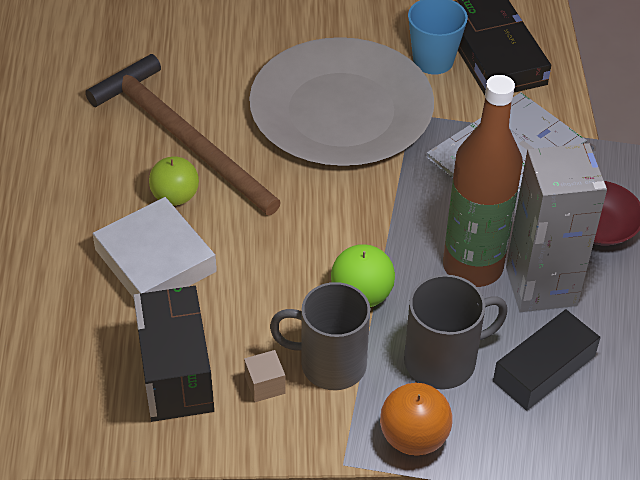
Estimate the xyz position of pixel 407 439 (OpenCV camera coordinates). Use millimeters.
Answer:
(94, 214, 1450)

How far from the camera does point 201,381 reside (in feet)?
4.854

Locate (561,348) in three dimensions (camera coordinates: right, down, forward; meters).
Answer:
(0.276, 0.124, 1.543)

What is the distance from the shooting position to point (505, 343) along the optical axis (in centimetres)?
159.6

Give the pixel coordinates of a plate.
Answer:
[341,101]

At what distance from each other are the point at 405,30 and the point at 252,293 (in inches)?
20.81

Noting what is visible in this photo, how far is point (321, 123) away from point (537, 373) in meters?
0.498

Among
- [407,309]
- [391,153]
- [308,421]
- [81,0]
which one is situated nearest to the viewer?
[308,421]

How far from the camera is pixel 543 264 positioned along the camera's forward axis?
1.561m

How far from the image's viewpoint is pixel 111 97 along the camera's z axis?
6.068 ft

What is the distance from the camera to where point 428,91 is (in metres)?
1.844

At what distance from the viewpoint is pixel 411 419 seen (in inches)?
56.93

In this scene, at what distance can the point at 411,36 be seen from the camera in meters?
1.869

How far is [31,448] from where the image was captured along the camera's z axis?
4.910 ft

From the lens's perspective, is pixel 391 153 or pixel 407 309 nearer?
pixel 407 309

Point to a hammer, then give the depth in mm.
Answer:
[180,128], 1790 mm

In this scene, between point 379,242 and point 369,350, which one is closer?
point 369,350

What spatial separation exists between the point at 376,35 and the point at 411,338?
59.3cm

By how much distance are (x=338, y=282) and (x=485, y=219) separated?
187mm
